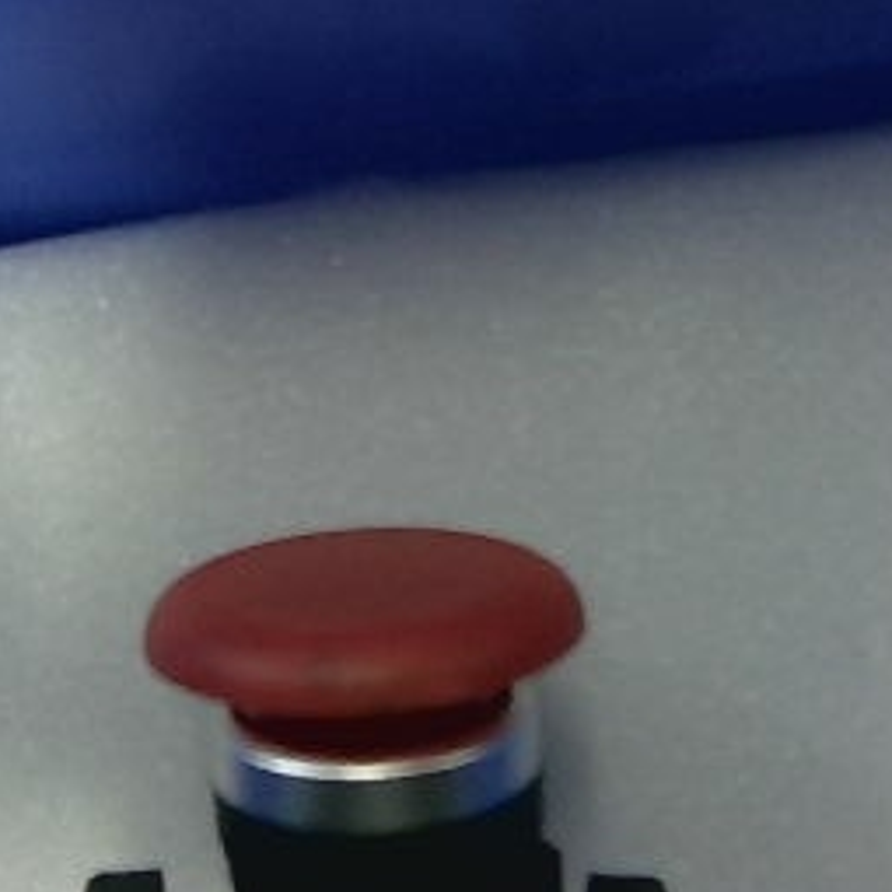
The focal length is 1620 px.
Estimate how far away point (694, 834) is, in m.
0.20
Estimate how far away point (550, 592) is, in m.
0.16
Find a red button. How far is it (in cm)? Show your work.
Position in the image: (337, 624)
Edges: (148, 624), (582, 624)
Size in the image = 582 - 148 = 434 px
Real size ≈ 4.4 cm
Distance = focal length × real size / size in the image = 1620 × 4.4 / 434 = 16.4 cm
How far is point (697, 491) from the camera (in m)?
0.19
